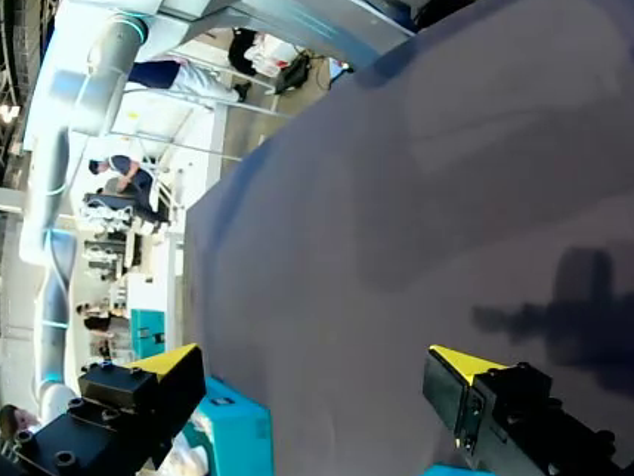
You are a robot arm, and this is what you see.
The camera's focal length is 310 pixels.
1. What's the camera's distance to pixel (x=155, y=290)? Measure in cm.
About 178.5 cm.
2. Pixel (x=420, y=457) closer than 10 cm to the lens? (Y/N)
N.
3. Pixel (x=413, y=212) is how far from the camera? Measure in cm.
About 41.1 cm.
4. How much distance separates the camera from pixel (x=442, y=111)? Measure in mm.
About 385 mm.
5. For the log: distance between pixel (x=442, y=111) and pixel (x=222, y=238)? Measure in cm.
About 71.0 cm.
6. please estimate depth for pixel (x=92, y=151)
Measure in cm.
About 304.2 cm.
